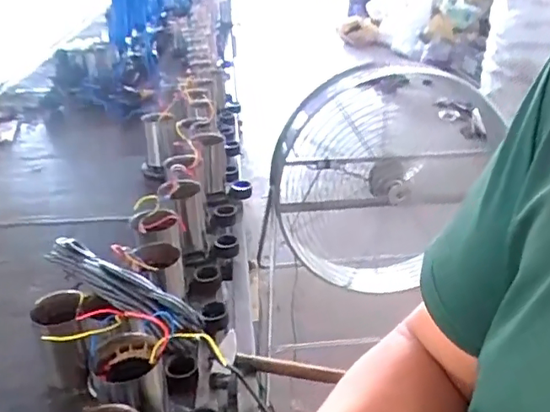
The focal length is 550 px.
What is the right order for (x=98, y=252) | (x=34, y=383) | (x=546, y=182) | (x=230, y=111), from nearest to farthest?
(x=546, y=182) < (x=34, y=383) < (x=98, y=252) < (x=230, y=111)

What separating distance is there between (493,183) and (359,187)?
4.896 feet

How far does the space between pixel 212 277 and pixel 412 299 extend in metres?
1.128

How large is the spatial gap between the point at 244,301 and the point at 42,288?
45.4 cm

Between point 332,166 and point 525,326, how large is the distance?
1501 mm

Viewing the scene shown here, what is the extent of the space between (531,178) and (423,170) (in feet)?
5.128

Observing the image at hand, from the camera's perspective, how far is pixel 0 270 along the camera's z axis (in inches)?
50.78

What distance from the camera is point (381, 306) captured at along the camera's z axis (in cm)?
200.5

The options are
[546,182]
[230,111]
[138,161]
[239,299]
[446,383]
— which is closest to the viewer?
[546,182]

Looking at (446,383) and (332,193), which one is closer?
(446,383)

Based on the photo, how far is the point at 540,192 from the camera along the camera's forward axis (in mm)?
284

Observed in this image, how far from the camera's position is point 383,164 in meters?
1.782

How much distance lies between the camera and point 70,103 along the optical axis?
224.4 cm

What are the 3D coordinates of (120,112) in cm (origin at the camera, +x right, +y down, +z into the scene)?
(-58.8, -35.4, 207.5)

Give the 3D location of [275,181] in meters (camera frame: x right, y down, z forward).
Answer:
(0.001, -0.078, 1.774)

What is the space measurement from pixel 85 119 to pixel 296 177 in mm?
931

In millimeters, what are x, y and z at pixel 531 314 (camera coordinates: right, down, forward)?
(126, 53, 269)

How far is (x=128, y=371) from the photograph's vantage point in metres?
0.750

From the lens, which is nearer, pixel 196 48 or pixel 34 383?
pixel 34 383

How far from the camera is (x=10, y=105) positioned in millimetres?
2196

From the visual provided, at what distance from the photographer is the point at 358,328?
1.984 metres

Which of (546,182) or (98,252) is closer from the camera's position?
(546,182)

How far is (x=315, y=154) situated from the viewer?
5.704ft
